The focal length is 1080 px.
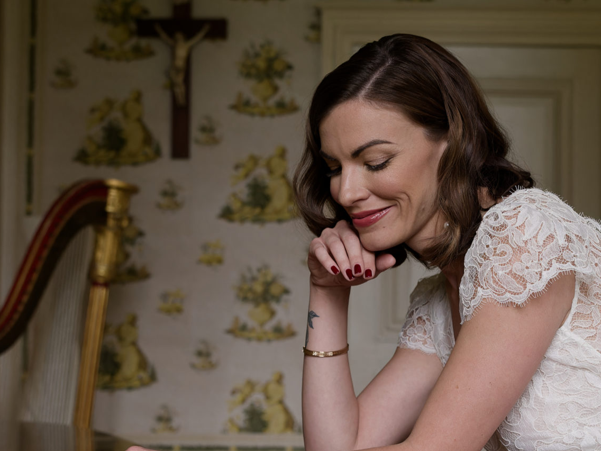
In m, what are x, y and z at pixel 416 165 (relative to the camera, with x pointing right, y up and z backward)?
(0.17, 0.09, -1.55)

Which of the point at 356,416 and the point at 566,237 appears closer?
the point at 566,237

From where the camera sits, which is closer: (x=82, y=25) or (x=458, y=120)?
(x=458, y=120)

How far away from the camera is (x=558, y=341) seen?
4.62ft

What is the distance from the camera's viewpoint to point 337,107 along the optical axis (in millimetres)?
1550

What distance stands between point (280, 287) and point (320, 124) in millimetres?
2983

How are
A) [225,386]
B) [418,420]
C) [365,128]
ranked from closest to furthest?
[418,420] → [365,128] → [225,386]

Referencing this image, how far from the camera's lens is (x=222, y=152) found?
4617 millimetres

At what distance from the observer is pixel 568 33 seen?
14.7ft

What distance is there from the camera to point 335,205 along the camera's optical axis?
174 centimetres

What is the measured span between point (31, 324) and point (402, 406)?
2.86 m

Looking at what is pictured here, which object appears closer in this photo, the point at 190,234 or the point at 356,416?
the point at 356,416

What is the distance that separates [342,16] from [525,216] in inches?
129

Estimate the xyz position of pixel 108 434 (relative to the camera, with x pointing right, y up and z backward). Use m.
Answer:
(-0.41, -0.45, -2.31)

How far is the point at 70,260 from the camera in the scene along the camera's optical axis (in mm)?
3619

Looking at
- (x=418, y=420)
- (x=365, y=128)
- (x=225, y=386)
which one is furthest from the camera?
(x=225, y=386)

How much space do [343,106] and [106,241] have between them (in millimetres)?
1868

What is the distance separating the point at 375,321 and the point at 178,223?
36.6 inches

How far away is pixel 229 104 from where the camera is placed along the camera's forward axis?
4.63 metres

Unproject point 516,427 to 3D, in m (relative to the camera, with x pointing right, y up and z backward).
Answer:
(0.30, -0.28, -1.45)

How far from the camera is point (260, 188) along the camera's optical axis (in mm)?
4580

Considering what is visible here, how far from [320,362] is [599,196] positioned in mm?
3046

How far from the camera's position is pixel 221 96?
15.2 ft
